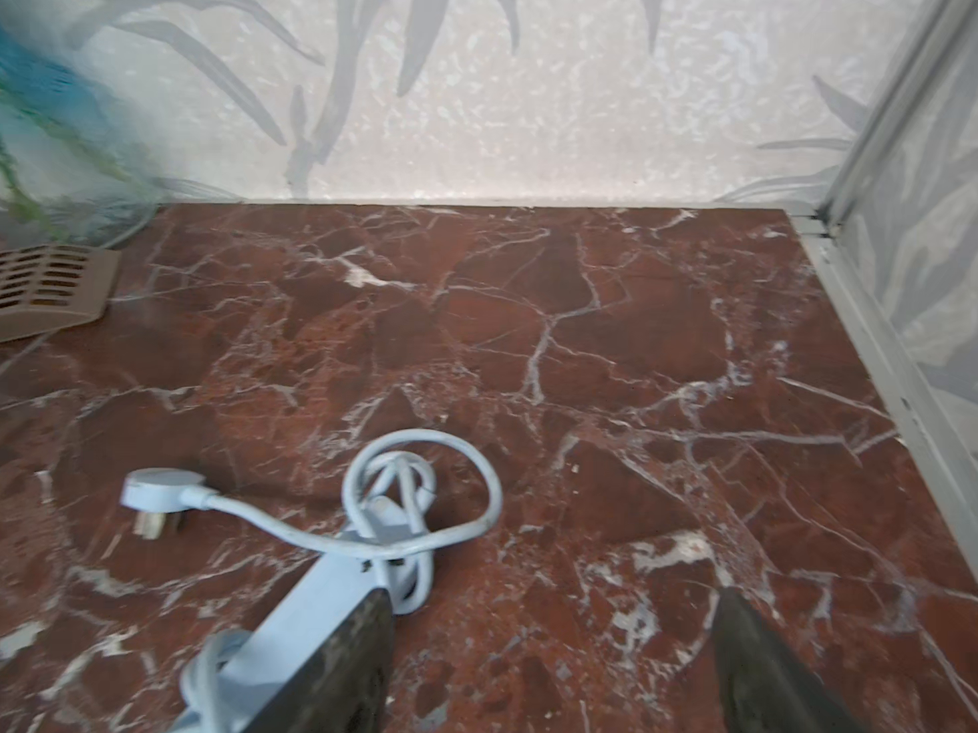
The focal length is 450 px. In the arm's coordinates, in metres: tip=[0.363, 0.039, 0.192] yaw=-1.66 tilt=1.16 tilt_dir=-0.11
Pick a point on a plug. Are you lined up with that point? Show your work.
Plug: at (160, 491)
Spot straight below the gripper: (536, 696)
Error right in the picture: about -0.229 m
Error up in the picture: about 0.090 m
Picture right, in the arm's axes = (cos(yaw), sin(yaw)) = (cos(-1.66), sin(-1.66)) = (-0.089, -0.996)
Picture up, in the arm's axes = (-sin(yaw), cos(yaw)) = (0.996, -0.089)
Move = error right * picture right + error up * picture up = -0.229 * (-0.089, -0.996) + 0.090 * (0.996, -0.089) = (0.110, 0.220) m
Target = tip + move = (0.363, 0.039) + (0.110, 0.220) = (0.473, 0.259) m
Distance to move = sqrt(0.110^2 + 0.220^2) = 0.246 m
Lined up (within 0.02 m)? 0.246 >= 0.02, so no
